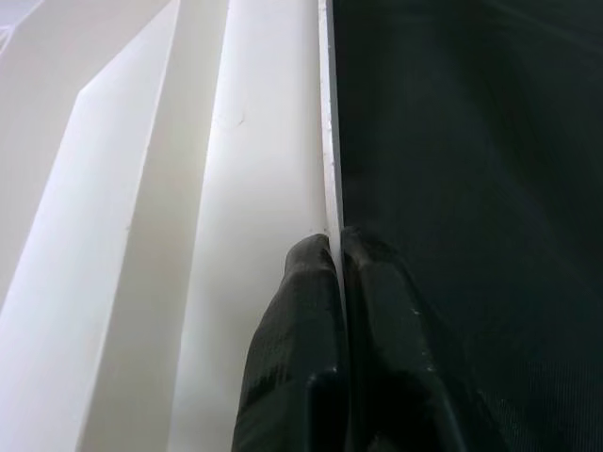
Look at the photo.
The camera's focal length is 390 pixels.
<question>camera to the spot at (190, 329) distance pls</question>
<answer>The depth is 13.1 cm.</answer>
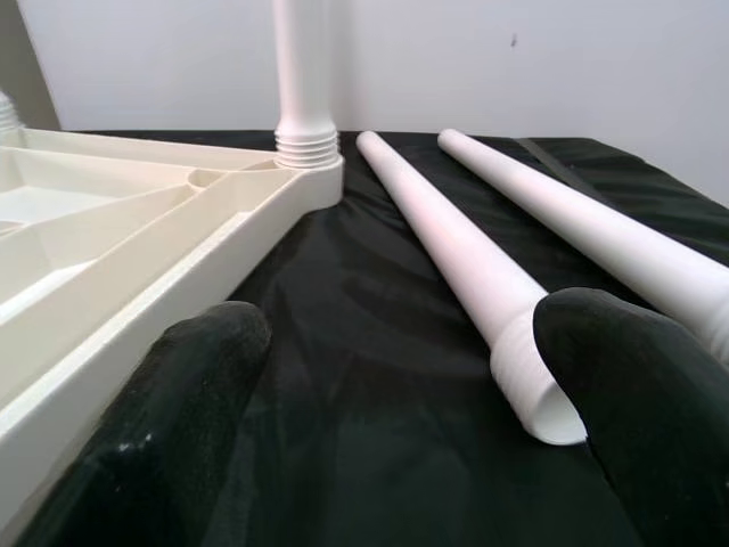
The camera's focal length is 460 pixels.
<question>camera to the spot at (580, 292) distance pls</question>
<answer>The depth is 9.3 cm.</answer>
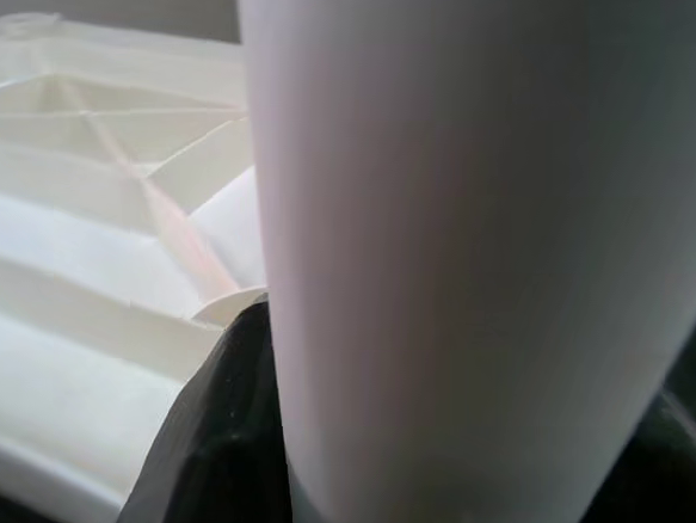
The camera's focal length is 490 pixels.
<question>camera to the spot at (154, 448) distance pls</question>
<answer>The depth is 6.4 cm.</answer>
